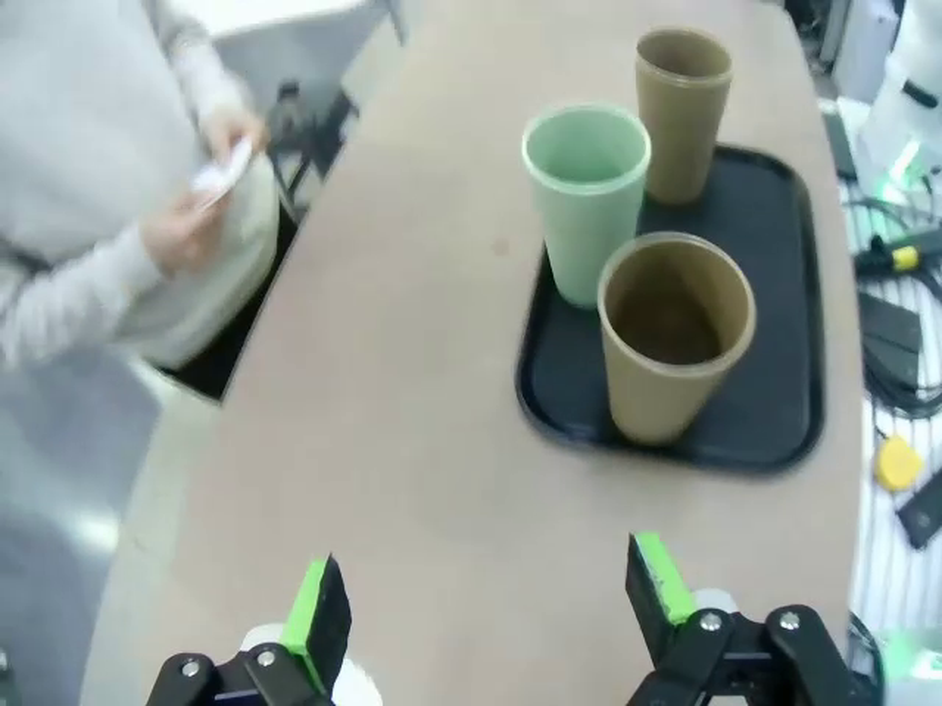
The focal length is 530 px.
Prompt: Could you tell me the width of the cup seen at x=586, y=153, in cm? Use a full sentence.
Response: To fit around the cup seen at x=586, y=153, the fingers should spread 7.1 centimetres.

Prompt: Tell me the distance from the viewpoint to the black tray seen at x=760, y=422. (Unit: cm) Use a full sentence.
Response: The black tray seen at x=760, y=422 has a depth from the camera of 38.3 centimetres.

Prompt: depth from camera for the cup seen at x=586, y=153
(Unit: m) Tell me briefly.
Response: The depth of the cup seen at x=586, y=153 is 0.380 metres.

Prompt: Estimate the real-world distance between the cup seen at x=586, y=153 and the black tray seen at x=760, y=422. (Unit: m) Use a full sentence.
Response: The vector from the cup seen at x=586, y=153 to the black tray seen at x=760, y=422 has a length of 0.254 metres.

